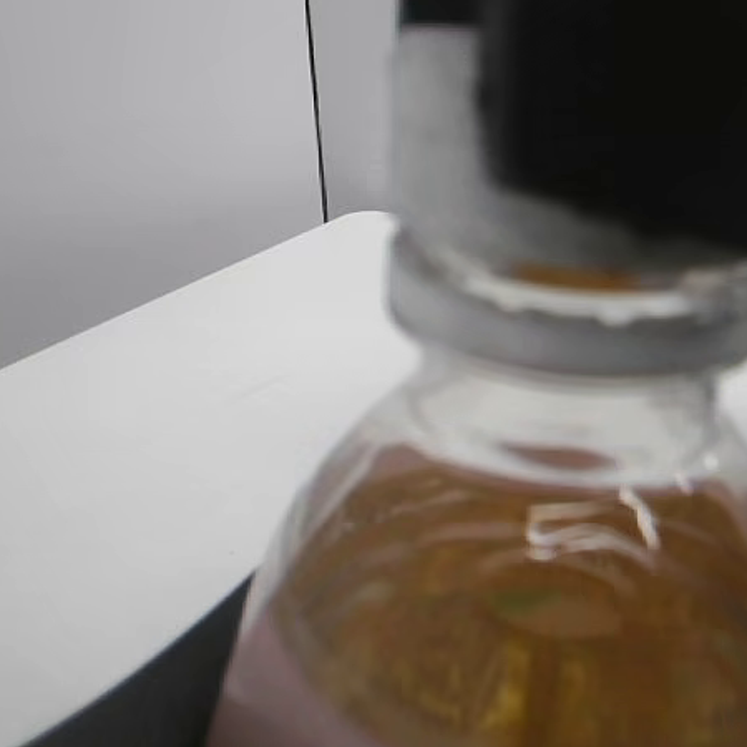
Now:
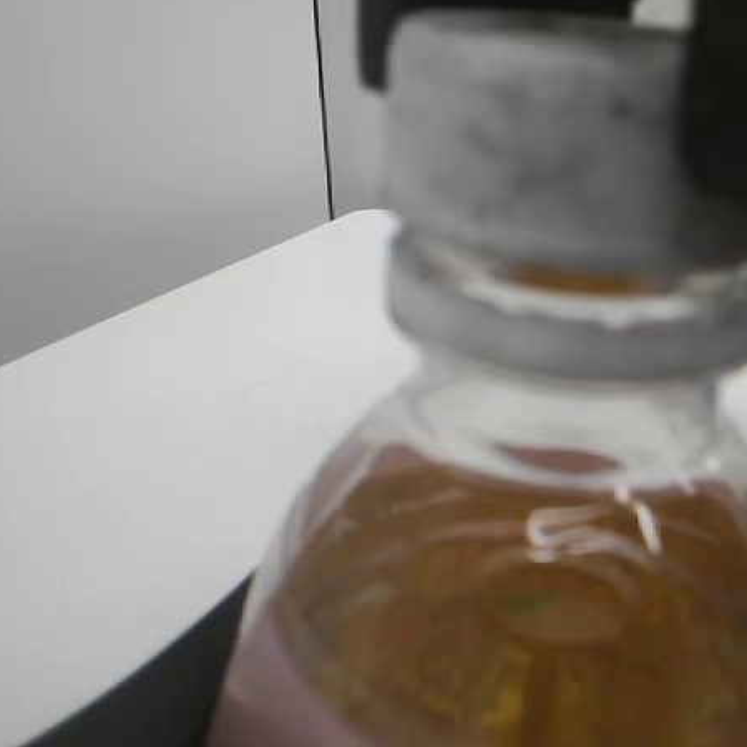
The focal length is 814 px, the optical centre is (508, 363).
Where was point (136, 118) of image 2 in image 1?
[132, 121]
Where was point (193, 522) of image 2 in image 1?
[191, 525]
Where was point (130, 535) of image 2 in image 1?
[128, 539]
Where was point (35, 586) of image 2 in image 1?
[34, 591]
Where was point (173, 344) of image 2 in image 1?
[170, 347]
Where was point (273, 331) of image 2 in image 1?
[270, 333]
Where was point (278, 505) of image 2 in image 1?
[276, 508]
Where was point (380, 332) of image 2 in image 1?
[378, 334]
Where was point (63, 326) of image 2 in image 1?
[60, 329]
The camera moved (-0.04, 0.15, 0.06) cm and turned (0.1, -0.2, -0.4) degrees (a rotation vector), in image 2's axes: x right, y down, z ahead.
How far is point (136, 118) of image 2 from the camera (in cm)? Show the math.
In image 1: (132, 121)
Lens distortion: small
With the camera's turn undone = (132, 121) rotated by (-0.1, 0.2, 0.4) degrees = (137, 120)
Parallax in y = 120 - 118 = 2 px, too small to triangulate
Depth by eye ≈ 58.9 cm
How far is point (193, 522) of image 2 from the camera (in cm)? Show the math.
In image 1: (191, 525)
Lens distortion: small
With the camera's turn undone = (191, 525) rotated by (-0.1, 0.2, 0.4) degrees = (193, 524)
Parallax in y = 524 - 522 = 2 px, too small to triangulate
Depth by eye ≈ 34.1 cm
